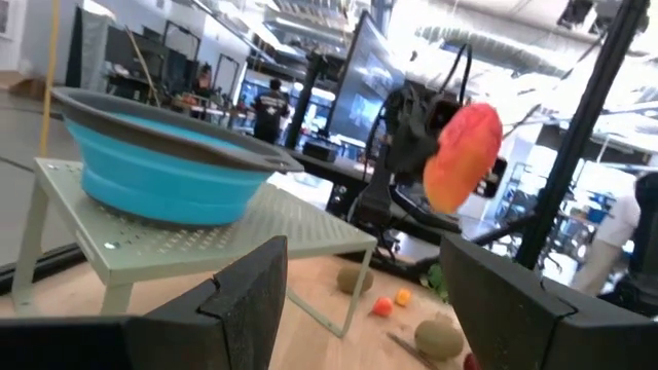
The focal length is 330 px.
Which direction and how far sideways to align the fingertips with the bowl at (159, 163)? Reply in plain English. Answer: Seen from the wrist camera, the bowl at (159, 163) is offset from the fingertips by 131 millimetres left.
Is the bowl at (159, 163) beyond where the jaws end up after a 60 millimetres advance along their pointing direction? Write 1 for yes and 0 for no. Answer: 1
